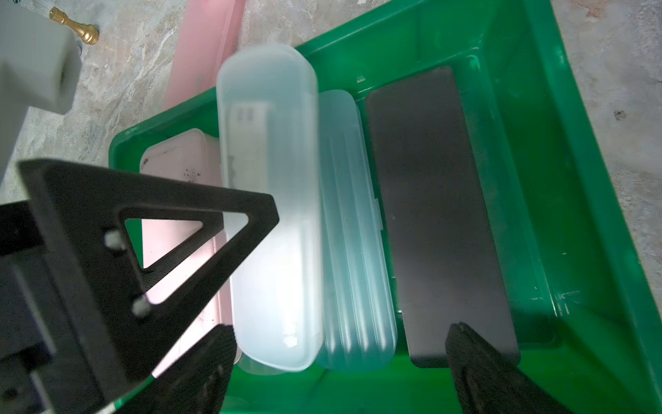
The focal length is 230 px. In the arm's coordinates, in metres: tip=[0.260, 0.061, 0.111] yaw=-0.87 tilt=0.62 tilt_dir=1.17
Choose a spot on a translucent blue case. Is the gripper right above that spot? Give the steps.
Translucent blue case: at (354, 232)
Going straight down, the gripper lands at: (368, 286)
Offset right in the picture ≈ -0.012 m
Offset up in the picture ≈ 0.039 m
Picture right, in the arm's axes = (cos(yaw), sin(yaw)) = (cos(-0.87), sin(-0.87)) = (0.645, -0.764)
Picture up, in the arm's axes = (-sin(yaw), cos(yaw)) = (0.764, 0.645)
Move = offset right · picture right + offset up · picture up = -0.012 · (0.645, -0.764) + 0.039 · (0.764, 0.645) = (0.022, 0.034) m
New position = tip + move = (0.260, 0.061) + (0.022, 0.034) = (0.282, 0.095) m
Length of the move = √(0.022² + 0.034²) = 0.040 m
Lined up (within 0.02 m)? 0.040 ≥ 0.02, so no
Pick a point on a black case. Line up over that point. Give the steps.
Black case: at (437, 215)
Going straight down, the gripper lands at: (368, 286)
Offset right in the picture ≈ 0.049 m
Offset up in the picture ≈ 0.050 m
Picture right, in the arm's axes = (cos(yaw), sin(yaw)) = (cos(-0.87), sin(-0.87)) = (0.645, -0.764)
Picture up, in the arm's axes = (-sin(yaw), cos(yaw)) = (0.764, 0.645)
Move = offset right · picture right + offset up · picture up = 0.049 · (0.645, -0.764) + 0.050 · (0.764, 0.645) = (0.070, -0.005) m
New position = tip + move = (0.260, 0.061) + (0.070, -0.005) = (0.330, 0.056) m
Length of the move = √(0.070² + (-0.005)²) = 0.070 m
Already lined up (within 0.02 m)? 0.070 ≥ 0.02, so no
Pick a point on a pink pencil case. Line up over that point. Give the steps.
Pink pencil case: at (175, 157)
Going straight down, the gripper lands at: (368, 286)
Offset right in the picture ≈ -0.172 m
Offset up in the picture ≈ 0.099 m
Picture right, in the arm's axes = (cos(yaw), sin(yaw)) = (cos(-0.87), sin(-0.87)) = (0.645, -0.764)
Picture up, in the arm's axes = (-sin(yaw), cos(yaw)) = (0.764, 0.645)
Move = offset right · picture right + offset up · picture up = -0.172 · (0.645, -0.764) + 0.099 · (0.764, 0.645) = (-0.035, 0.195) m
New position = tip + move = (0.260, 0.061) + (-0.035, 0.195) = (0.225, 0.256) m
Length of the move = √((-0.035)² + 0.195²) = 0.198 m
Already lined up (within 0.02 m)? 0.198 ≥ 0.02, so no
